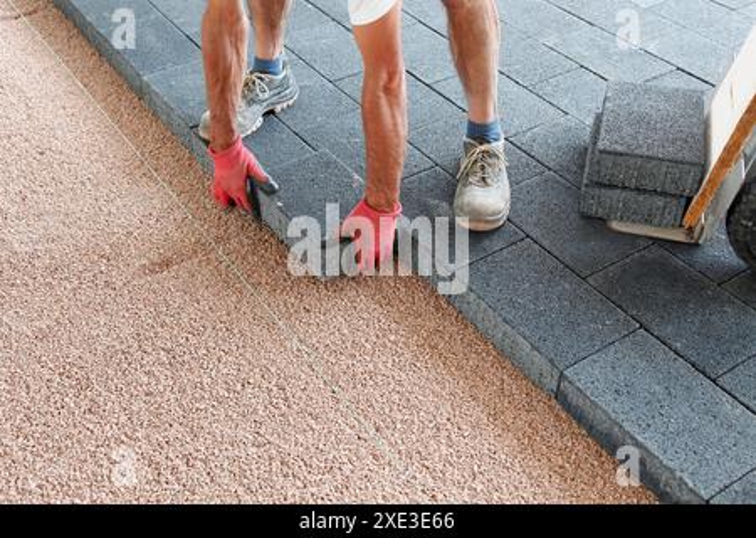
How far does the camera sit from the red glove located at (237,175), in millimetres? ~3052 mm
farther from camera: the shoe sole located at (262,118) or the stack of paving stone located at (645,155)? The shoe sole
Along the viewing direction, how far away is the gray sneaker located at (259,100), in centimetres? ~328.4 cm
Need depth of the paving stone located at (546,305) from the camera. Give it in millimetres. ~2777 mm
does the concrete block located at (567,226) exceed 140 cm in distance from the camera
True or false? True
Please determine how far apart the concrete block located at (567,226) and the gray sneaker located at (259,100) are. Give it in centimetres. ~84.9 cm
